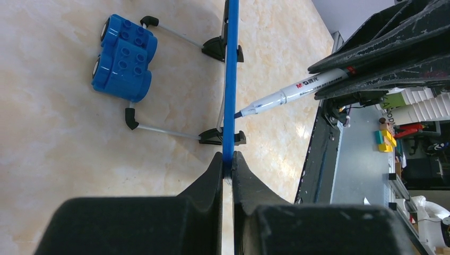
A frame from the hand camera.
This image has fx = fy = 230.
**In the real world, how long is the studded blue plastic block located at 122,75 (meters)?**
0.083m end to end.

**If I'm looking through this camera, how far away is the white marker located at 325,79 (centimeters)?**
Depth: 14.2cm.

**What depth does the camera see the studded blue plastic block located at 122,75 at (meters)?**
0.234m, roughly.

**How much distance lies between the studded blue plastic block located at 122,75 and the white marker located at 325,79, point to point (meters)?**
Close to 0.194m.

